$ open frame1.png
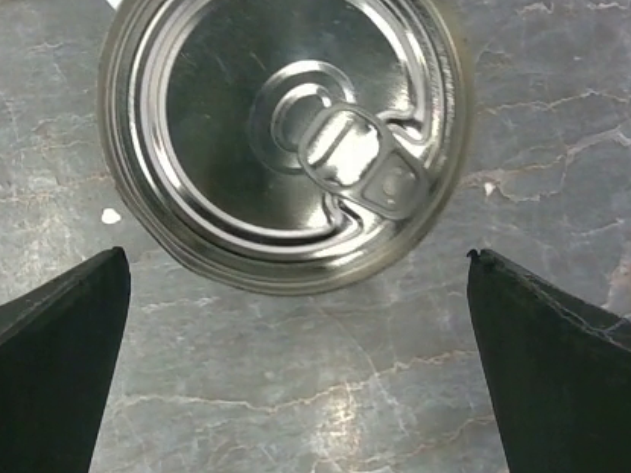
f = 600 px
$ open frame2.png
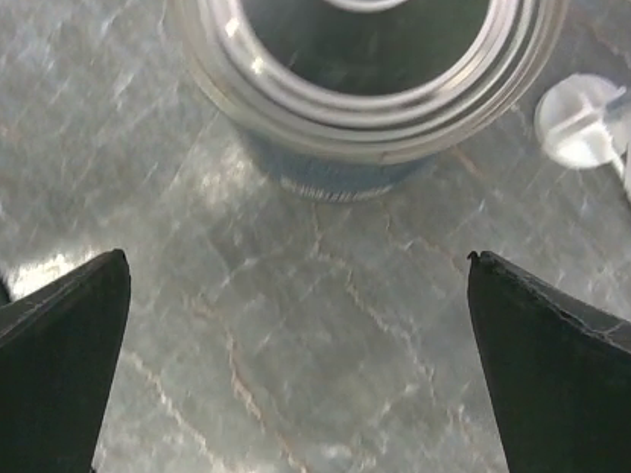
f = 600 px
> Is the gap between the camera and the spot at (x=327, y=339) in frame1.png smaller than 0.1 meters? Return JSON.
{"value": false}
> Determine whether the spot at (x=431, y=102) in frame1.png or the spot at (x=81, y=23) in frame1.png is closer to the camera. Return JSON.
{"value": "spot at (x=431, y=102) in frame1.png"}
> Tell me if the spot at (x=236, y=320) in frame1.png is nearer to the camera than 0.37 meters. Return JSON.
{"value": true}
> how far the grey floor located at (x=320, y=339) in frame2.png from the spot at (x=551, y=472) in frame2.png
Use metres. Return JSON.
{"value_m": 0.133}
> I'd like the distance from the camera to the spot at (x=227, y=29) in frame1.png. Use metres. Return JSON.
{"value_m": 0.133}
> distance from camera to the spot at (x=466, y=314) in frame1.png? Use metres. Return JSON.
{"value_m": 0.260}
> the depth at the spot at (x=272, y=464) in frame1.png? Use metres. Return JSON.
{"value_m": 0.259}
